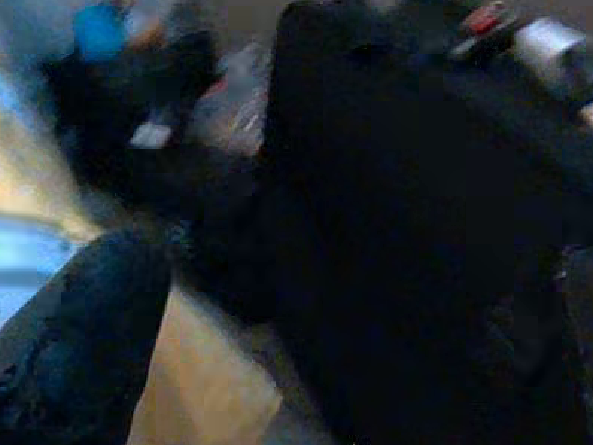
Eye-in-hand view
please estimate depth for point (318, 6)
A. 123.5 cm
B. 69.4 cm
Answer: B. 69.4 cm
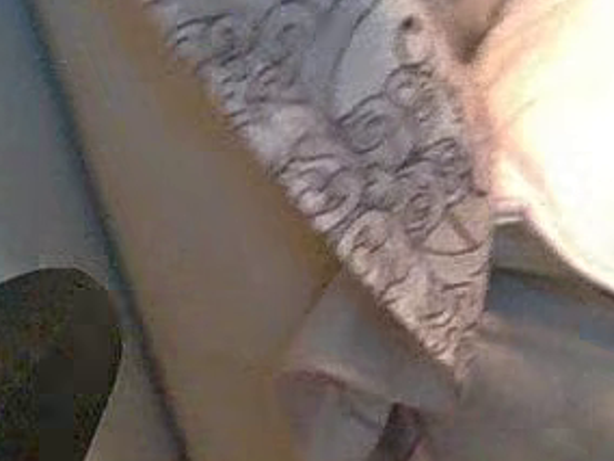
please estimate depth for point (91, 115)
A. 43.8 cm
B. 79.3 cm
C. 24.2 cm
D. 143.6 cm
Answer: A. 43.8 cm
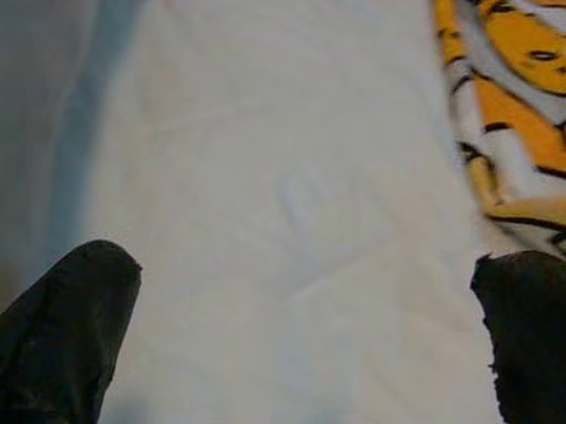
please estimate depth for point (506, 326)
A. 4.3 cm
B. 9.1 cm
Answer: B. 9.1 cm
